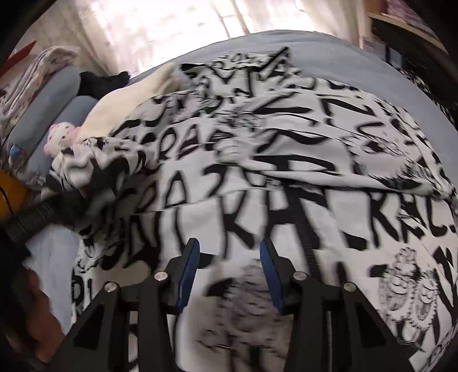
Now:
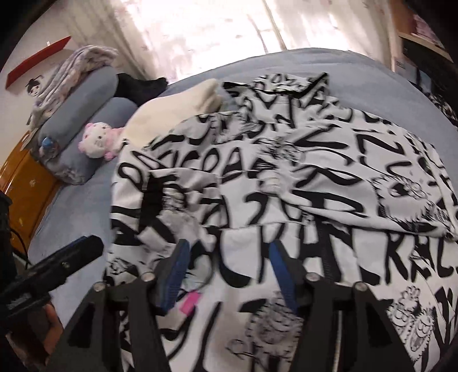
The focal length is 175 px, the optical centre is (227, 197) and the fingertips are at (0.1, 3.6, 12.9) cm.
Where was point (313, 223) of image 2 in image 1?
[280, 188]
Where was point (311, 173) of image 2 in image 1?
[272, 137]
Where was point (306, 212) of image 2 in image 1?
[270, 177]
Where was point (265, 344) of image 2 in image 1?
[241, 333]
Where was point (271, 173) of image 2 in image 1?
[228, 142]
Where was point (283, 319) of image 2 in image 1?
[256, 300]
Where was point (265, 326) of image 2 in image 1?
[237, 310]
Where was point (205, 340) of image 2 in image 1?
[175, 333]
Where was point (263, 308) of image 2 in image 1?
[231, 289]
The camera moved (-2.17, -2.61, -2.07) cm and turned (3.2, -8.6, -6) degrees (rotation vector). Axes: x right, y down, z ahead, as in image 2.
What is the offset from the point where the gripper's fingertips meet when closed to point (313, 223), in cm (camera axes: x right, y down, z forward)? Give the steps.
Match in image 1: (280, 188)
Lens distortion: too large to triangulate
Depth by eye ≈ 20.3 cm
Right of the camera ≈ 10.9 cm
Down from the camera ≈ 3.3 cm
From the fingertips = (right, down, depth) − fingertips = (10.9, 3.3, 20.3) − (0.1, 3.6, 12.9) = (10.8, -0.3, 7.4) cm
If I closed now, would that point be between the fingertips? no
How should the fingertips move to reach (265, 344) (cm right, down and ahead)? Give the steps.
Match in image 1: (241, 333)
Lens distortion: too large to triangulate
Depth by eye ≈ 11.9 cm
Right of the camera ≈ 3.6 cm
Down from the camera ≈ 14.0 cm
From the fingertips = (right, down, depth) − fingertips = (3.6, 14.0, 11.9) − (0.1, 3.6, 12.9) = (3.5, 10.4, -1.0) cm
If I closed now, would that point be between the fingertips? no
